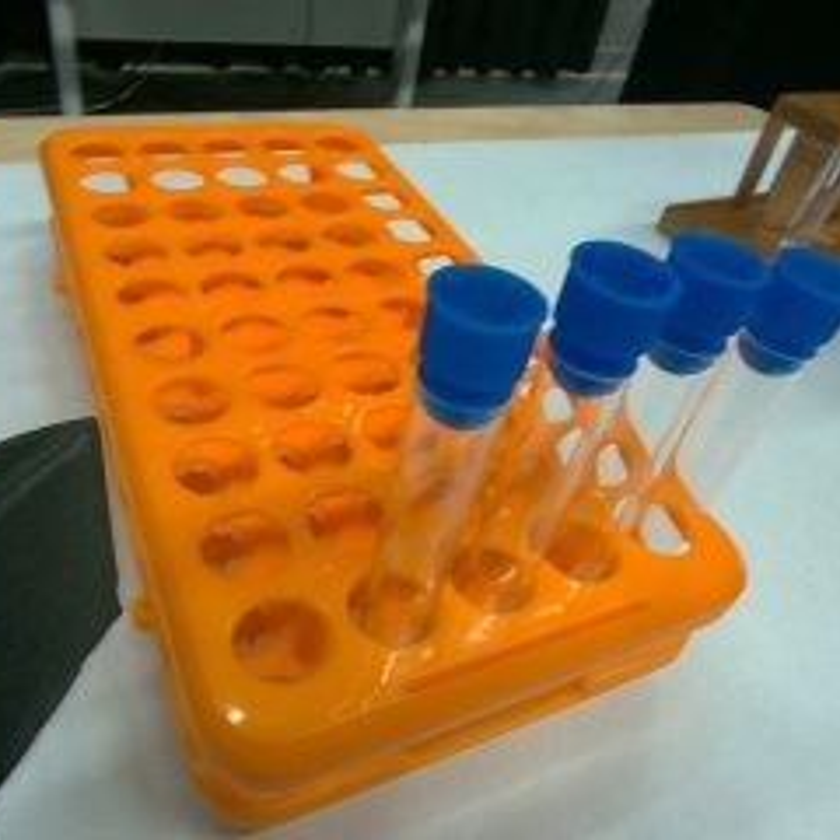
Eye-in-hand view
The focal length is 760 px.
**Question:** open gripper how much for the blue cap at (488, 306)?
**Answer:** 1.5 cm

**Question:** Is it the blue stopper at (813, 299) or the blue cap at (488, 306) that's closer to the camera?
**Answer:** the blue cap

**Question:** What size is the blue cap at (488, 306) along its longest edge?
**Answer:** 2.3 cm

